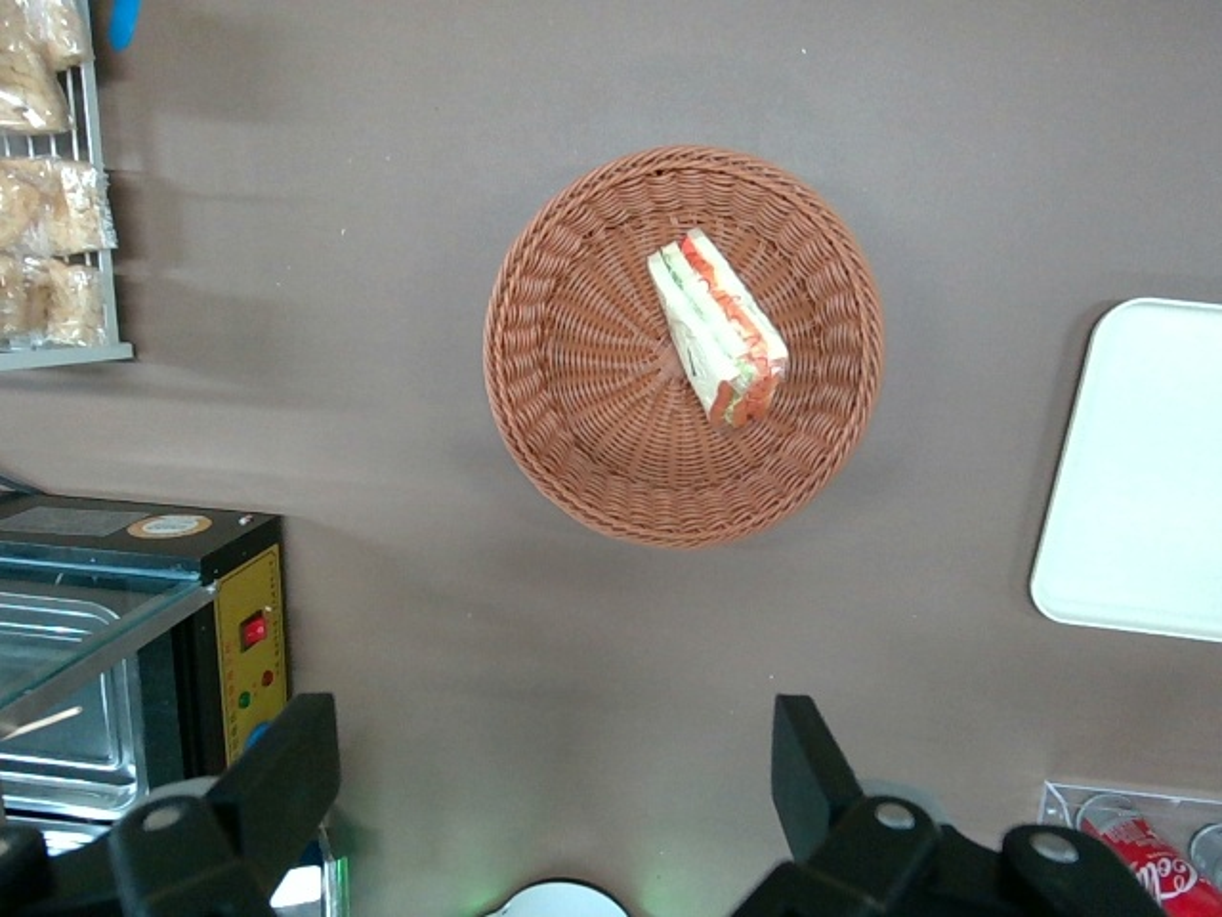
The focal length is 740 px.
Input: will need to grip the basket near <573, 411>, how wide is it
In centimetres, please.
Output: Maybe 29.4 cm.
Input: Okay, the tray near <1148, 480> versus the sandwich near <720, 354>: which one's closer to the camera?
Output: The sandwich is closer.
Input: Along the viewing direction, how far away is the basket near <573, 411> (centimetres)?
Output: It's about 60.9 cm away.
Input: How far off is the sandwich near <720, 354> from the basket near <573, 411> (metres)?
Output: 0.164 m
